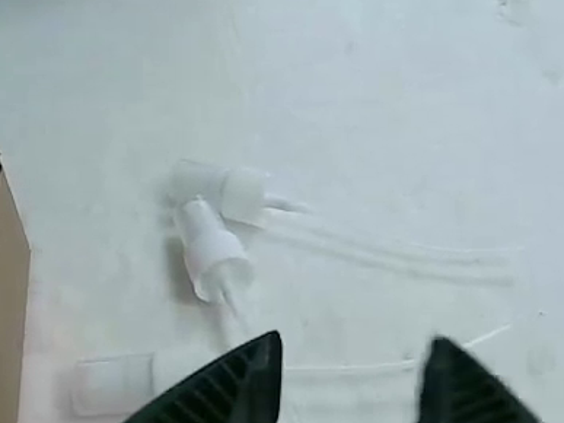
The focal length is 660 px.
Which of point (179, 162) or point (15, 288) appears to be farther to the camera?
point (179, 162)

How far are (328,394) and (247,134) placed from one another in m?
0.14

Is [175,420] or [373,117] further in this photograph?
[373,117]

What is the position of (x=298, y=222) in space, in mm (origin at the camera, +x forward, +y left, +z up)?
(278, -7, -5)

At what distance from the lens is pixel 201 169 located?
0.923 ft

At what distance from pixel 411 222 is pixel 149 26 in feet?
0.62

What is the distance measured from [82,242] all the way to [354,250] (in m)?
0.11

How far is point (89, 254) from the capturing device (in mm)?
261

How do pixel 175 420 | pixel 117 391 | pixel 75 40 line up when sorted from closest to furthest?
pixel 175 420, pixel 117 391, pixel 75 40

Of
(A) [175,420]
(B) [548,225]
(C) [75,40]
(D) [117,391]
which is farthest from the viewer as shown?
(C) [75,40]

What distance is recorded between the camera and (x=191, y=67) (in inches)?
13.83

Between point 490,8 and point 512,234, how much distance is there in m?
0.19

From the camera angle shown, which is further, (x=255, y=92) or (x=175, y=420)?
(x=255, y=92)

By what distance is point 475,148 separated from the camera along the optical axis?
32.0 centimetres

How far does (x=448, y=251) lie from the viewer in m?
0.27

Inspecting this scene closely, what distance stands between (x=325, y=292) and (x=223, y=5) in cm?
21.3

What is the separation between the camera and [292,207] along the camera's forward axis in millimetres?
283

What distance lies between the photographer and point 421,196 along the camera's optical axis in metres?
0.29

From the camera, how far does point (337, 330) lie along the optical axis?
24.1 cm

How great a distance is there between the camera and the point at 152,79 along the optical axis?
34.2 centimetres

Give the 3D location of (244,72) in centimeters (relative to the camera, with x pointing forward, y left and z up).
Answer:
(35.1, 1.9, 7.2)

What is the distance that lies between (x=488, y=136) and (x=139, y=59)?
0.18 metres

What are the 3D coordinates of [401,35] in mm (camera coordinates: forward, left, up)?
(385, -69, 101)
